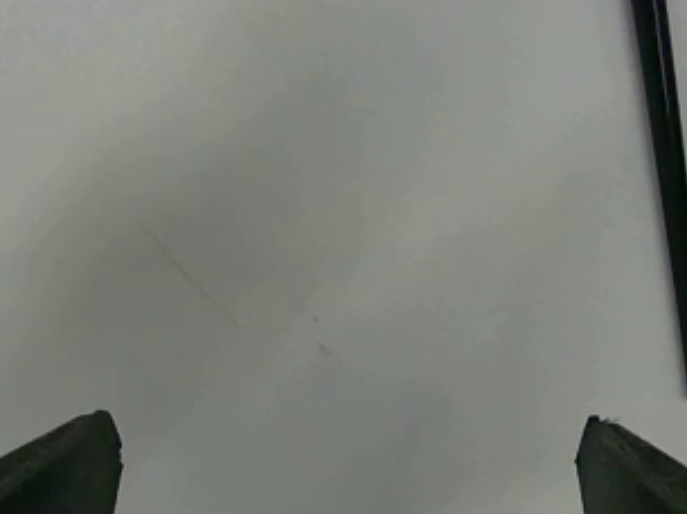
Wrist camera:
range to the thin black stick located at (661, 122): 20.4 cm
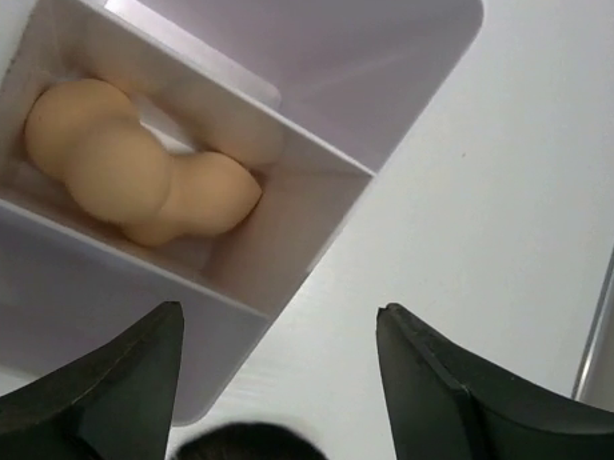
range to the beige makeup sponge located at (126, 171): 16.3 cm
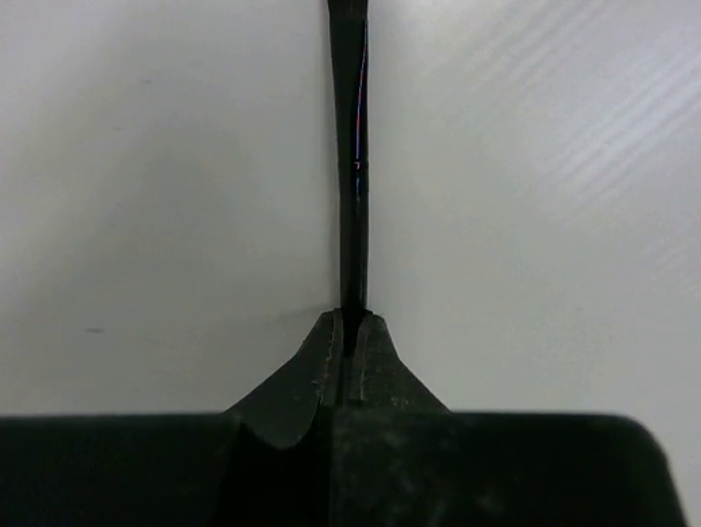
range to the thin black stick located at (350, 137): 13.1 cm
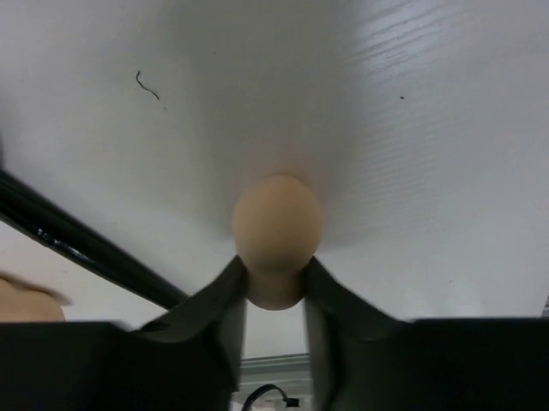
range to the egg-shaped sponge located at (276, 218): 11.2 cm
